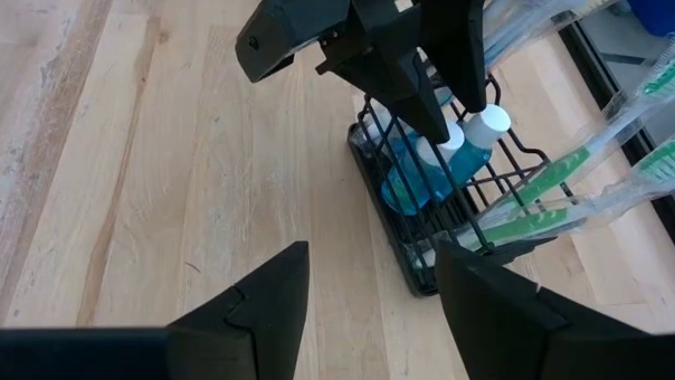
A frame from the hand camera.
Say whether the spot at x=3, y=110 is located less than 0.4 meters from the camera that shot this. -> yes
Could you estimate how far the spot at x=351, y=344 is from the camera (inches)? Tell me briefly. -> Seen from the camera, the spot at x=351, y=344 lies at a depth of 9.5 inches.
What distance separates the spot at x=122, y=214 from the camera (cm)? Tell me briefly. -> Looking through the camera, the spot at x=122, y=214 is about 25.6 centimeters away.
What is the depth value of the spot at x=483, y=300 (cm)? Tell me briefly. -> The spot at x=483, y=300 lies at roughly 7.7 centimeters from the camera.
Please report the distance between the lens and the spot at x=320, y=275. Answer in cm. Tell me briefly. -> The distance between the lens and the spot at x=320, y=275 is 26.2 centimeters.
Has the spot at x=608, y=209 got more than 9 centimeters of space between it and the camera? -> yes
